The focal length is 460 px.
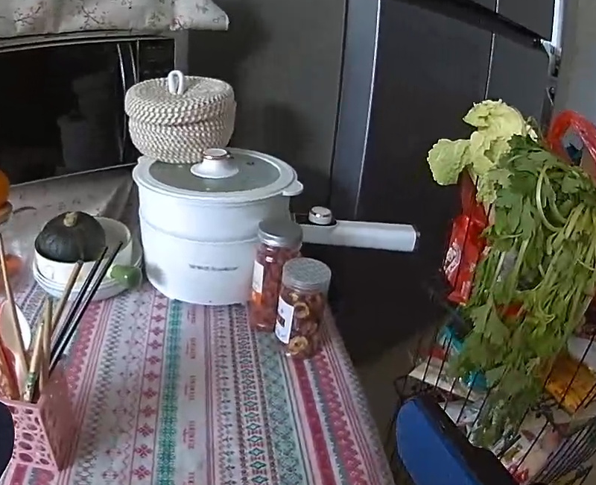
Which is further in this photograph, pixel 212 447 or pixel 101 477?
pixel 212 447

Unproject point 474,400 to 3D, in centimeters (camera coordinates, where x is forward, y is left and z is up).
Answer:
(53.7, -23.4, -19.5)

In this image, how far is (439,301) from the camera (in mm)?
569

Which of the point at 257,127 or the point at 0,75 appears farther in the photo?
the point at 257,127

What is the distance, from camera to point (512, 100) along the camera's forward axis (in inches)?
41.28

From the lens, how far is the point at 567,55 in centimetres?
232.8

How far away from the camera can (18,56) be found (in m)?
0.593

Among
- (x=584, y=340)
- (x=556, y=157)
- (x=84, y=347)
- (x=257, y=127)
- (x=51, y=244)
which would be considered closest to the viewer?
(x=556, y=157)

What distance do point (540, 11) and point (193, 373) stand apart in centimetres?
122.1

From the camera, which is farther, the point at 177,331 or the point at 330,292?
the point at 330,292

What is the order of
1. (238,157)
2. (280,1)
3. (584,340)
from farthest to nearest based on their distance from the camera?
(280,1) > (238,157) > (584,340)

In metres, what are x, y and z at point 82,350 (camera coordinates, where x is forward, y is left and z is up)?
(0.525, 0.270, -0.137)

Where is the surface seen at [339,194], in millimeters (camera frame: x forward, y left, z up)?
(805, -74, 84)

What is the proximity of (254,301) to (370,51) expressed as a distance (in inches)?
16.64

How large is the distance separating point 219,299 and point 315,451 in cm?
26.8

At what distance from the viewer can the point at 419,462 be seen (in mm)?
99

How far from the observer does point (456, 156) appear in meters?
0.467

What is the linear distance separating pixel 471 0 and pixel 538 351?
2.413ft

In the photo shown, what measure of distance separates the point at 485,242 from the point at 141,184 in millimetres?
447

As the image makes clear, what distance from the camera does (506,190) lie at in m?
0.339

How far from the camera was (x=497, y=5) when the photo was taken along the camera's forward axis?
33.69 inches

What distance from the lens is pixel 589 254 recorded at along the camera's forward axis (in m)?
0.318

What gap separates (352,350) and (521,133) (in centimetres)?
65.9
